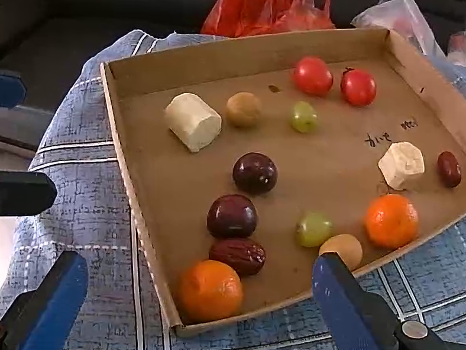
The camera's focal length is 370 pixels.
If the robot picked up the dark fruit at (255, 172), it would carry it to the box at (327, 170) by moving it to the right in the frame.
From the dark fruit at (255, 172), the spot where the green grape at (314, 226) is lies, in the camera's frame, 0.035 meters right, 0.032 meters down and 0.018 meters back.
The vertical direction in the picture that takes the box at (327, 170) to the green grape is down.
